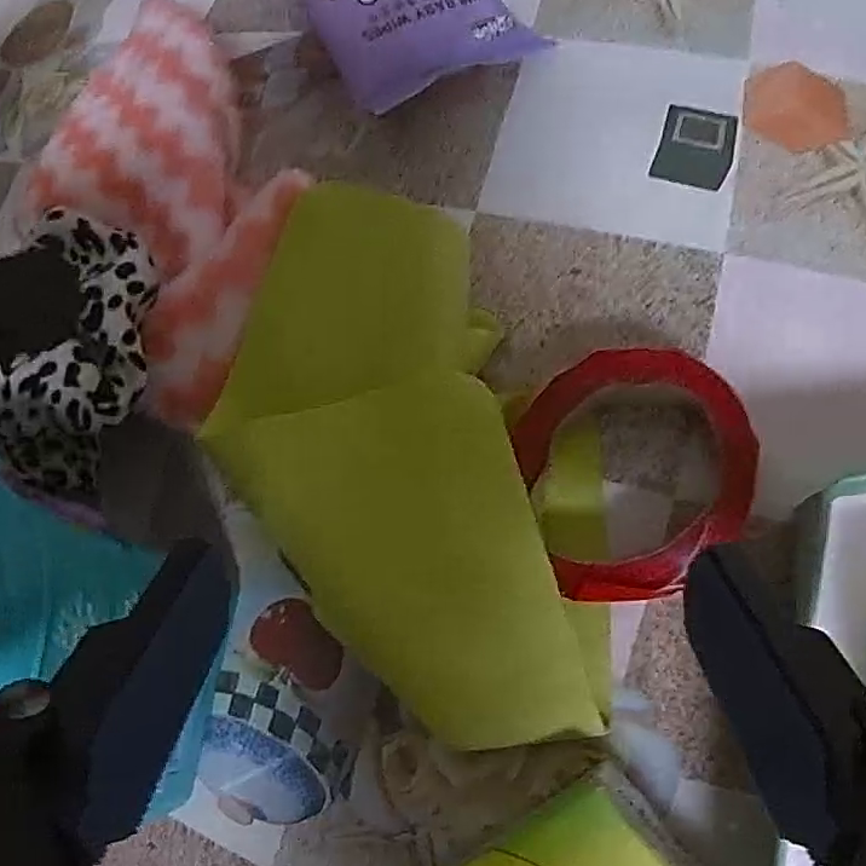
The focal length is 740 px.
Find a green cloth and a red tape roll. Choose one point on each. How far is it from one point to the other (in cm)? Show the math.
Green cloth: at (352, 427), depth: about 15.2 cm
Red tape roll: at (648, 575), depth: about 14.0 cm
Difference in the image plane: about 6.6 cm
Depth difference = 15.2 - 14.0 = 1.2 cm
Distance = sqrt(difference in the image plane^2 + depth difference^2) = sqrt(6.6^2 + 1.2^2) = 6.7 cm
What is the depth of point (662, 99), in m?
0.192
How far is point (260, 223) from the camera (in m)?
0.167
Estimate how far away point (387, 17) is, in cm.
19.2
